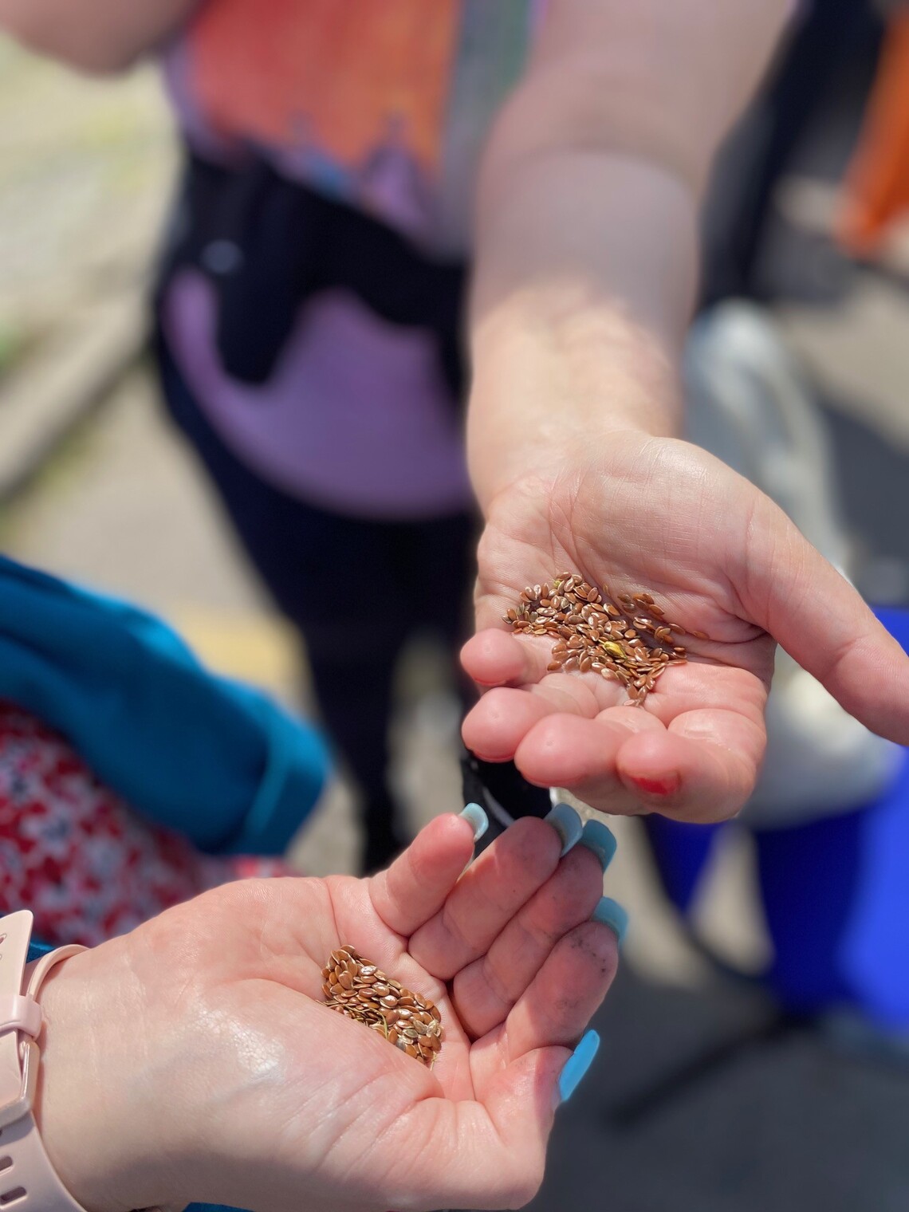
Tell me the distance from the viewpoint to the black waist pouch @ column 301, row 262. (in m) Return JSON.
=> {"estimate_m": 1.52}
